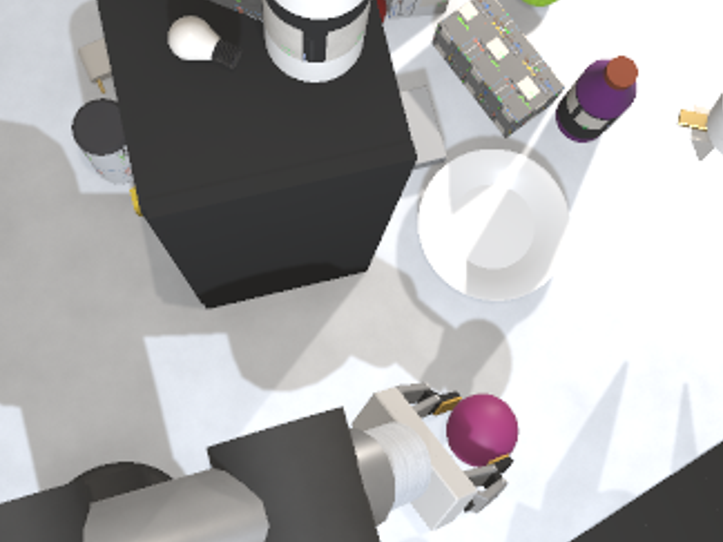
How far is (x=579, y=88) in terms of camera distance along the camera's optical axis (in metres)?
1.165

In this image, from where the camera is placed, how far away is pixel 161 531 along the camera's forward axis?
88.8 centimetres

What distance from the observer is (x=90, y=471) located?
117.1cm

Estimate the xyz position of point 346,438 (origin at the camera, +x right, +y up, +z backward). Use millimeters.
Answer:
(-10, -126, -951)

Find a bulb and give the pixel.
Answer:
[201,43]

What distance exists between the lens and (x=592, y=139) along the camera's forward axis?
1.262 m

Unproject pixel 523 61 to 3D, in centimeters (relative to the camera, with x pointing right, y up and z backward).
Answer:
(16.3, 21.0, -121.2)

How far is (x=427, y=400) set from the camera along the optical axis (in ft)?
3.667

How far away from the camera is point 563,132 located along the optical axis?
49.91 inches

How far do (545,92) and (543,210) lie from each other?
124 millimetres

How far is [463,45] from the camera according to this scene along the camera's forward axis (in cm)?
121.0

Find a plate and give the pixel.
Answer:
[494,224]

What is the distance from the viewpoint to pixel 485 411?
1119 mm
